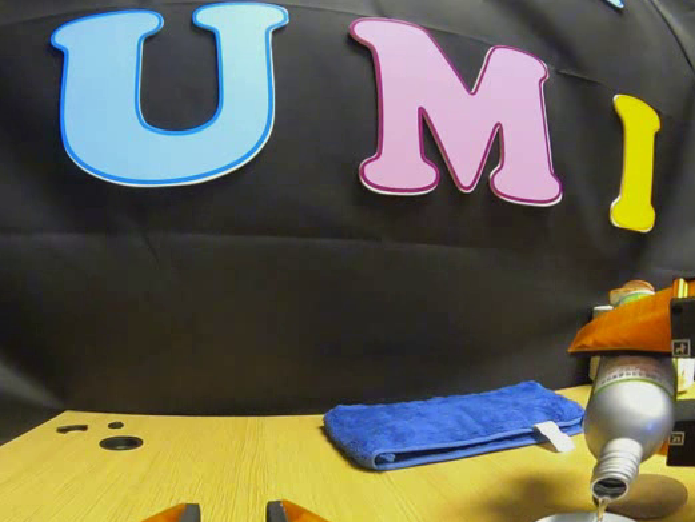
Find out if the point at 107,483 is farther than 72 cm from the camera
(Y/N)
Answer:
N
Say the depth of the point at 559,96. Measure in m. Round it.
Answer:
That's 0.68 m.
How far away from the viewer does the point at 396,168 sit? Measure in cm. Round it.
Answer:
Its depth is about 61 cm.
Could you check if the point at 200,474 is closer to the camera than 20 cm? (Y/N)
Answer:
N
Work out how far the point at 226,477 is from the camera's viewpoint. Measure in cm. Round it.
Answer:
It's about 37 cm away.
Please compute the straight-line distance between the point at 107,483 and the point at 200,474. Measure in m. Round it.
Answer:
0.10 m
